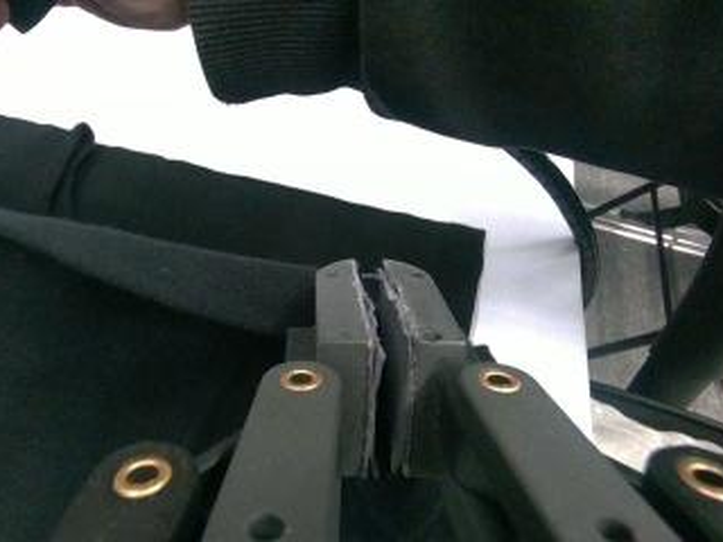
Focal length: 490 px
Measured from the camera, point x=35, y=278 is 21 cm away.
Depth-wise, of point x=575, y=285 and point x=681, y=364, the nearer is point x=575, y=285.
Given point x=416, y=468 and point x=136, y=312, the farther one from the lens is point x=136, y=312.
